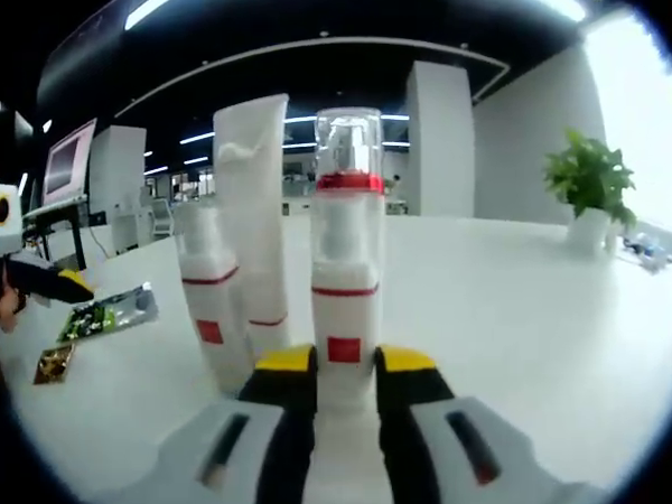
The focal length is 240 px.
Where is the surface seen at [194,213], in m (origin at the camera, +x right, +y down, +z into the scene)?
(-0.071, -0.019, 0.101)

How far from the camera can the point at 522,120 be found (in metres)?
1.708

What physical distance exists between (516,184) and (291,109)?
13.388 ft

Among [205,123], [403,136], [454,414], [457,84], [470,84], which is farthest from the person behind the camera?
[403,136]

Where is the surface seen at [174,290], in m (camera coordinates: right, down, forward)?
(-0.243, 0.059, 0.291)

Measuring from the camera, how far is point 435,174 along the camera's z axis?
7.833ft

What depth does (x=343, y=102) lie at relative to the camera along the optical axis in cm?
370.2

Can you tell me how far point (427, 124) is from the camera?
2.240 meters

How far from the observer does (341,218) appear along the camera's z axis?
0.092 m

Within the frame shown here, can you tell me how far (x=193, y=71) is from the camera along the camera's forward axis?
202.2 centimetres

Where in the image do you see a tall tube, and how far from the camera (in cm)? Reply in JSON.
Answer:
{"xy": [251, 215], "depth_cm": 13.8}

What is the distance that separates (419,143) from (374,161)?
105.93 inches

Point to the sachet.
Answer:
(108, 311)

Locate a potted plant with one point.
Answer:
(591, 187)

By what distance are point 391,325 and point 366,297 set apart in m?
0.149

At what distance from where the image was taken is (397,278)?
343 millimetres

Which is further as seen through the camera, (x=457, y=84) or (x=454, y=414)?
(x=457, y=84)

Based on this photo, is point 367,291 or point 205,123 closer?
point 367,291

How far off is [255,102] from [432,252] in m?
0.442

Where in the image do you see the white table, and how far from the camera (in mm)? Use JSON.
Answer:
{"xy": [524, 316], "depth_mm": 201}

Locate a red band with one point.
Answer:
[212,277]

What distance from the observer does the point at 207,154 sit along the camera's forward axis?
170.08 inches
